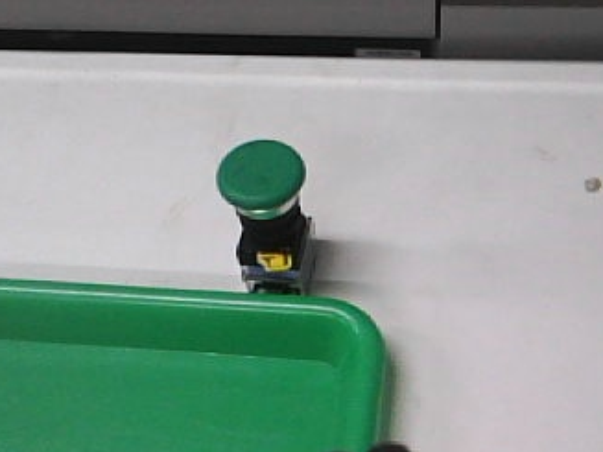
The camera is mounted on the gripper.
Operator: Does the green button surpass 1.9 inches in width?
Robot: No
